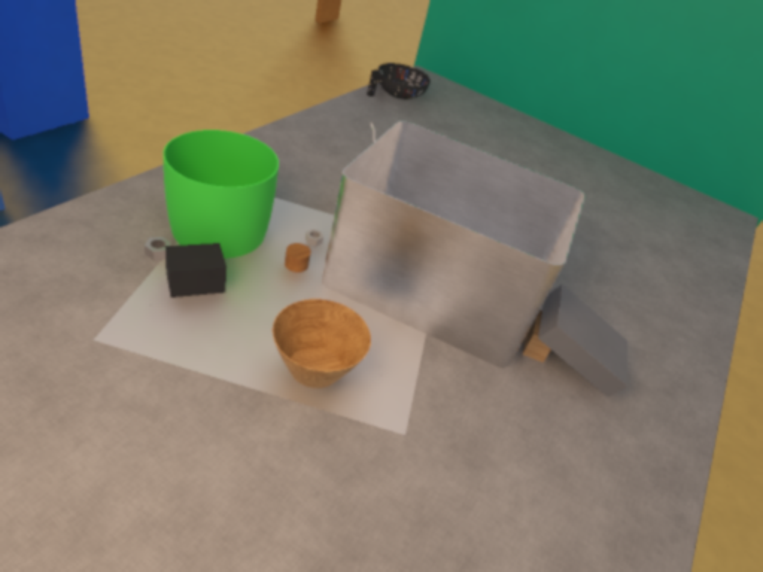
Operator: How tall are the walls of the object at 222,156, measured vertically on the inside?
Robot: Approximately 12.8 cm.
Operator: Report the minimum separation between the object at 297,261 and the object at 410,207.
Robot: Approximately 2.8 cm.
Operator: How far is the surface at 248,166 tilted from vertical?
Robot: Approximately 2 degrees.
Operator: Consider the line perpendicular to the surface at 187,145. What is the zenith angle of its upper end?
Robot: Approximately 90 degrees.
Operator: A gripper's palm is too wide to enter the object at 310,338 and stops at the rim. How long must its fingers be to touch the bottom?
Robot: Approximately 6.2 cm.
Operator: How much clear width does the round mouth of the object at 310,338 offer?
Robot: Approximately 11.9 cm.
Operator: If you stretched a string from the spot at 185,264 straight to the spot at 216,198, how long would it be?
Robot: Approximately 9.9 cm.
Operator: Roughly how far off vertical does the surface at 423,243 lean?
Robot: Approximately 0 degrees.
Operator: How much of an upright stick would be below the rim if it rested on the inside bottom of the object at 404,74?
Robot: Approximately 4.8 cm.
